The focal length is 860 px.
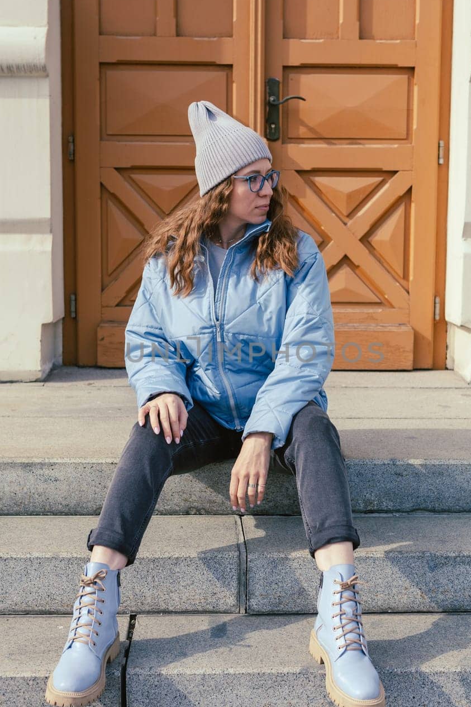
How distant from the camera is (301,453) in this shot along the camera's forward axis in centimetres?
243

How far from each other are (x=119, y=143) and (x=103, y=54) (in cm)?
48

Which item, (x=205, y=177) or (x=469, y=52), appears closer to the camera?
(x=205, y=177)

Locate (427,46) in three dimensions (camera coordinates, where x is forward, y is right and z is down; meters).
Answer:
(4.66, 1.04, -1.68)

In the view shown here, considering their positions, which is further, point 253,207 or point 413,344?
point 413,344

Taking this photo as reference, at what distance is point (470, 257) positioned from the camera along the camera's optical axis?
4.44m

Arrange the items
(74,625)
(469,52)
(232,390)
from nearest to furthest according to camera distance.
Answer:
(74,625)
(232,390)
(469,52)

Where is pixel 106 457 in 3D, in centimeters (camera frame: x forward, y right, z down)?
(304, -45, 36)

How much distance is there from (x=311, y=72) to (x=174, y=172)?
0.93m

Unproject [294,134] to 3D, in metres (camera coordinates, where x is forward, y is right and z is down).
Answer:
(4.75, 0.33, -1.21)

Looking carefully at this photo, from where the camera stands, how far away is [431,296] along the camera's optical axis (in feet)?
15.8

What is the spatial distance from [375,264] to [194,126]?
7.00 feet

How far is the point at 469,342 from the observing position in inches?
178

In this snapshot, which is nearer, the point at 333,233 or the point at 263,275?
the point at 263,275

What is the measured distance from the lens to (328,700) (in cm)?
224

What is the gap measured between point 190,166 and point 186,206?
185cm

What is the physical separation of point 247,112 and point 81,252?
1194 millimetres

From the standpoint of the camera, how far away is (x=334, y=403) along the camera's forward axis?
4012 mm

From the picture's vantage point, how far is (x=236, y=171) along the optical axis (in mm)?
2799

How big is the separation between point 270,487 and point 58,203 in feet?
7.84

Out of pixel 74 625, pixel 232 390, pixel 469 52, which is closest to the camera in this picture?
pixel 74 625

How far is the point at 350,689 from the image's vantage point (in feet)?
6.74

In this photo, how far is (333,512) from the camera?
2276 mm
